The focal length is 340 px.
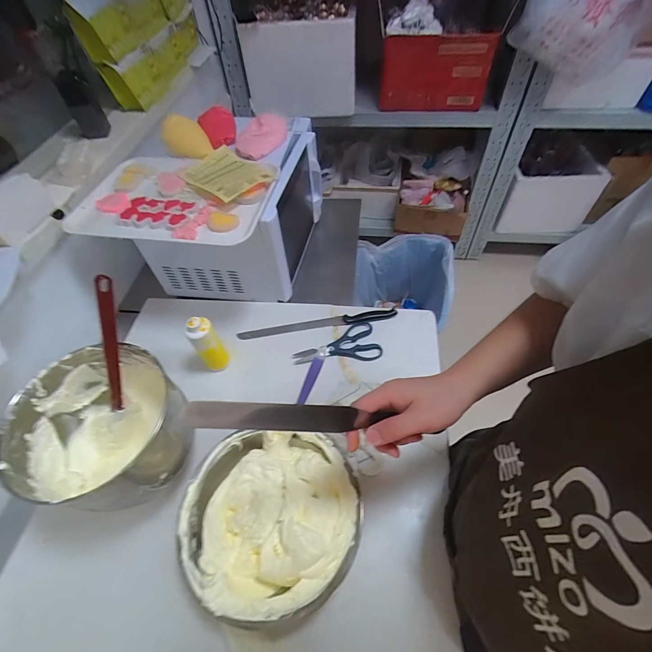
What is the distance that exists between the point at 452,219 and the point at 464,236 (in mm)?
163

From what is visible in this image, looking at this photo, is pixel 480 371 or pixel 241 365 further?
pixel 241 365

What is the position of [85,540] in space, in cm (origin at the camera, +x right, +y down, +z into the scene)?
(-41.2, 36.7, 59.1)

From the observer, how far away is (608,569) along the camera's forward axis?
0.21 meters

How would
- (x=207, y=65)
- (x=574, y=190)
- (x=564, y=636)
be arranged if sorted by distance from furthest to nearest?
(x=574, y=190), (x=207, y=65), (x=564, y=636)

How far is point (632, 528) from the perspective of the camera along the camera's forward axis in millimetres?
203

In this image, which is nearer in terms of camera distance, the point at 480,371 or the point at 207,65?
the point at 480,371

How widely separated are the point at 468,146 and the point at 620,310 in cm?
160.0

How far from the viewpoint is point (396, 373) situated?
735mm

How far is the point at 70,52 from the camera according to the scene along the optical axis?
783 mm

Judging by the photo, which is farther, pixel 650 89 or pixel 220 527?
pixel 650 89

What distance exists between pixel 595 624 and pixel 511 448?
0.13m

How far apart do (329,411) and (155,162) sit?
69.0 cm

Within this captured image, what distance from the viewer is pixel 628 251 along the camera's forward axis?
0.24m

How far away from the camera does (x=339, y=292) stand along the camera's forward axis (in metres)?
1.87

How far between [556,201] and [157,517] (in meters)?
1.99

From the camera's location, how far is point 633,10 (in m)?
1.06

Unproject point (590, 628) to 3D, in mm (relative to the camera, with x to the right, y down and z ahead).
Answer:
(174, 199, 226)

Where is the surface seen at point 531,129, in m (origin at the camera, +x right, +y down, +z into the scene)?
(0.845, -0.812, 1.422)

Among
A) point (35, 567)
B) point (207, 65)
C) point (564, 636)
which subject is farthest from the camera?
point (207, 65)

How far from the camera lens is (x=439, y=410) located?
36.6 centimetres

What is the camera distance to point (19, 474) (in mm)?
464

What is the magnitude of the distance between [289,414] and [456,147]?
5.483 ft
